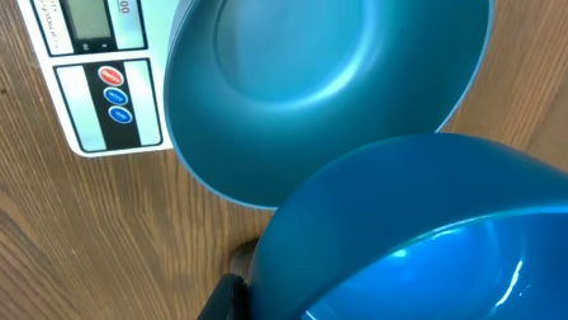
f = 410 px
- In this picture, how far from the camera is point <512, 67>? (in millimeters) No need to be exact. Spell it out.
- Four hundred eight millimetres
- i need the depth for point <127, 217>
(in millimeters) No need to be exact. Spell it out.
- Three hundred fifty-one millimetres
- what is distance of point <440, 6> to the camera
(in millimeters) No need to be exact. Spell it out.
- Two hundred twenty-five millimetres
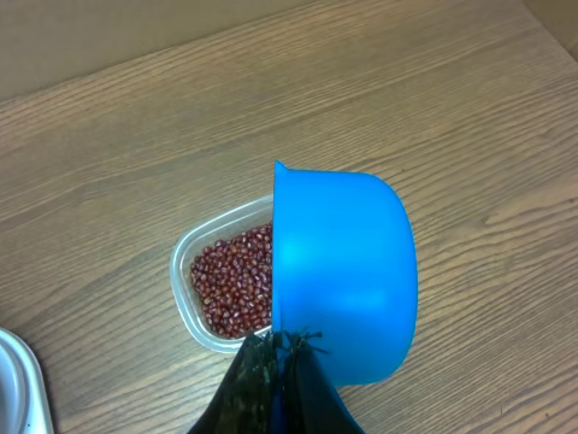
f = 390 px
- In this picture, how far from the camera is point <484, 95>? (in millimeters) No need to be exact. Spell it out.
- Five hundred one millimetres
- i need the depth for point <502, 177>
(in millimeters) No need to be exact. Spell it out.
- Four hundred fifty-eight millimetres
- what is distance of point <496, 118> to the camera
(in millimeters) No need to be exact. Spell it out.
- Four hundred eighty-eight millimetres
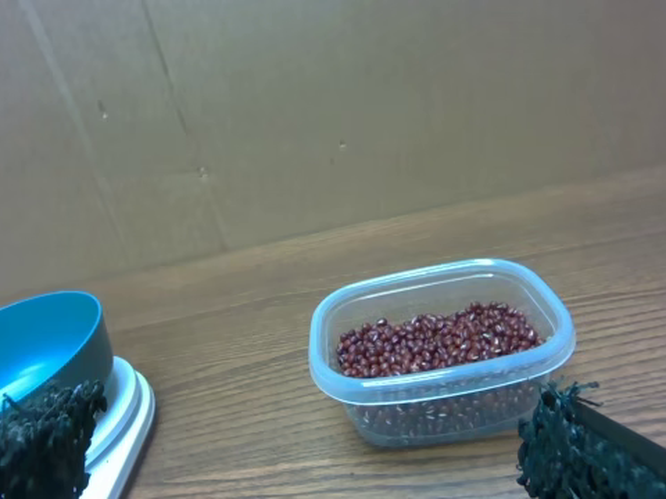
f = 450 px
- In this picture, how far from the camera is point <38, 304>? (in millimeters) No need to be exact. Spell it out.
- Three hundred eighty-three millimetres
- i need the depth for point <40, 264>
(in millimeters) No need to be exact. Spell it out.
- Six hundred sixty-one millimetres
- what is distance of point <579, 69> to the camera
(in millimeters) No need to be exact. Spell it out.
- Five hundred fifty-seven millimetres
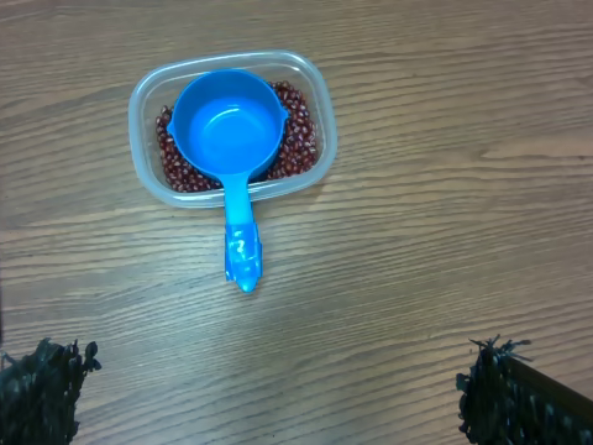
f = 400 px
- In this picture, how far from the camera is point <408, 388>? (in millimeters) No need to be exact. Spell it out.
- Three hundred seventy-seven millimetres
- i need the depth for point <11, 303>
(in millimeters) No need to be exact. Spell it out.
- Three hundred forty-two millimetres
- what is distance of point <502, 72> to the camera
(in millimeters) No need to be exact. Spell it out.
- Four hundred thirty-two millimetres
